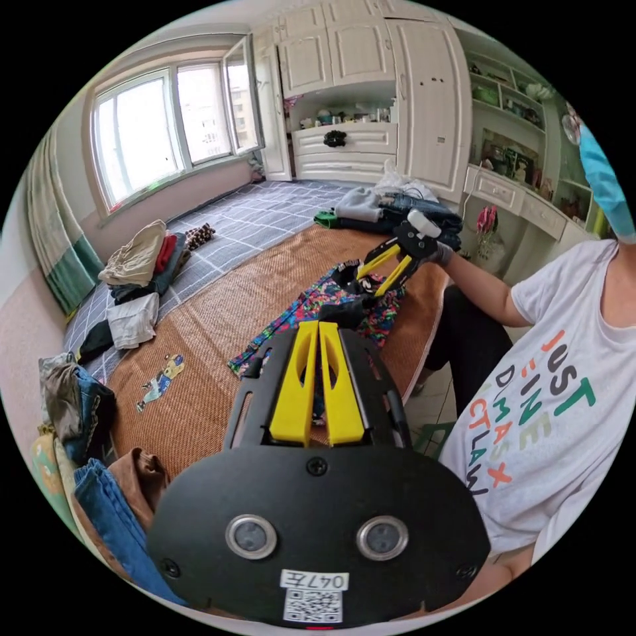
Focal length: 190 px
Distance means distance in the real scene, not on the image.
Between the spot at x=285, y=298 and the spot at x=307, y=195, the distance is 181.8 centimeters.
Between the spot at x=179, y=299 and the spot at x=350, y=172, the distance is 231.1 centimeters.
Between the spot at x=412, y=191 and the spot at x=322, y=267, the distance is 125.4 centimeters.
